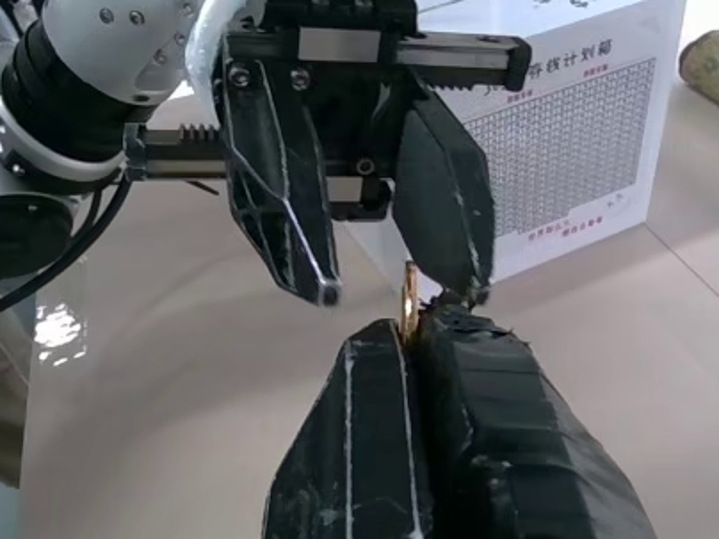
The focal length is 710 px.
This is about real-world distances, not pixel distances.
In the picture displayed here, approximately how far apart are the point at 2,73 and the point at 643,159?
0.320m

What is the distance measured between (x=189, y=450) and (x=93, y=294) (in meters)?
0.156

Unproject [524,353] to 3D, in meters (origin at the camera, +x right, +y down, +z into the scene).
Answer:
(0.018, 0.009, 0.078)

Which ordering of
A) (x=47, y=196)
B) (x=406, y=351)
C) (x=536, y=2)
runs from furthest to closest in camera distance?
(x=536, y=2) > (x=47, y=196) > (x=406, y=351)

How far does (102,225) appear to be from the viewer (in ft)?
1.098

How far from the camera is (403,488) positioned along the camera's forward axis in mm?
61

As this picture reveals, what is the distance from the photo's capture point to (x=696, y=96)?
0.532 metres

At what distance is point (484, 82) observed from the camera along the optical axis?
18.5 centimetres

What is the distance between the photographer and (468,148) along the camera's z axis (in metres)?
0.151

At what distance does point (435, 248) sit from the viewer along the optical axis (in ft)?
0.496

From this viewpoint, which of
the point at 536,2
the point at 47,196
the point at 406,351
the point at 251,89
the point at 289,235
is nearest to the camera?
the point at 406,351

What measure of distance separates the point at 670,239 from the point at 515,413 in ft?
1.281

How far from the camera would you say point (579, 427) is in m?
0.069

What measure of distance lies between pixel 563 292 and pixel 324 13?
0.896 ft

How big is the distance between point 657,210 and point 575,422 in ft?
1.326

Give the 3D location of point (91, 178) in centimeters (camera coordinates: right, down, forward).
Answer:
(-11.5, -3.9, 29.8)

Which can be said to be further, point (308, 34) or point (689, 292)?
point (689, 292)

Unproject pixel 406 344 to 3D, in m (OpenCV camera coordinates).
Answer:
(0.006, 0.010, 0.091)

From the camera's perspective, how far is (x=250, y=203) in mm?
134

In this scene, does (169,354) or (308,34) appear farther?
(169,354)

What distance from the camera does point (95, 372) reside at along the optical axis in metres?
0.390

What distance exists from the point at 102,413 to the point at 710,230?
1.191 feet

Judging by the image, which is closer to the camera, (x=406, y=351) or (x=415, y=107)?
(x=406, y=351)
